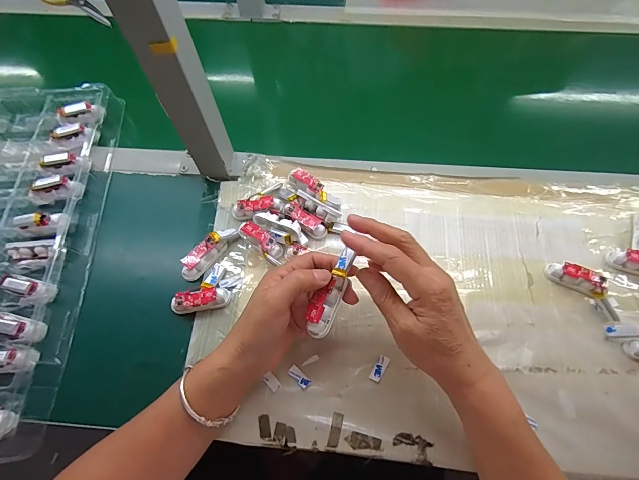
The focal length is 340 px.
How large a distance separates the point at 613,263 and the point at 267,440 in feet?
1.387

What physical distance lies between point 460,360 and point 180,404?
0.758 ft

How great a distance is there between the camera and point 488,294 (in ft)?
1.248

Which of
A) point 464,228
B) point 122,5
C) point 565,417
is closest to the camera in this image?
point 122,5

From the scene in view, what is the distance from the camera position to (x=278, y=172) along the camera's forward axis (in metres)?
0.455

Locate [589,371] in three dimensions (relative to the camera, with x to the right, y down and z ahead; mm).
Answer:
(273, 133, 344)

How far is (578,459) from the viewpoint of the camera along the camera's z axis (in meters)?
0.311

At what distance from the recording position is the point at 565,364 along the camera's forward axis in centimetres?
34.6

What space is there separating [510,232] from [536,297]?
0.081 m

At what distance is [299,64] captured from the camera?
101.7cm

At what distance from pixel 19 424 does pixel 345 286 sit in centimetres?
33.2

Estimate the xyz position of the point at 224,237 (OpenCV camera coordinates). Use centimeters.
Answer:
(-11.3, -0.3, 40.4)

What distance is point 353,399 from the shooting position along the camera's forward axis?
33.6cm

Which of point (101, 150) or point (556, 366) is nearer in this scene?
point (556, 366)

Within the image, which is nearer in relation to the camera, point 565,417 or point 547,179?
point 565,417

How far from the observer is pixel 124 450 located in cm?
27.6

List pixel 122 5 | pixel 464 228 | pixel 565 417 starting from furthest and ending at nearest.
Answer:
1. pixel 464 228
2. pixel 565 417
3. pixel 122 5

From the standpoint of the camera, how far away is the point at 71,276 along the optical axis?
398 millimetres

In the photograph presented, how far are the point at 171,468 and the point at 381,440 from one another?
184mm

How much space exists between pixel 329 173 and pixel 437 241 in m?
0.163

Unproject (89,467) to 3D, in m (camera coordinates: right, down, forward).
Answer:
(-0.185, 0.183, 0.274)

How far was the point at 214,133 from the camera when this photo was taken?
1.333 feet
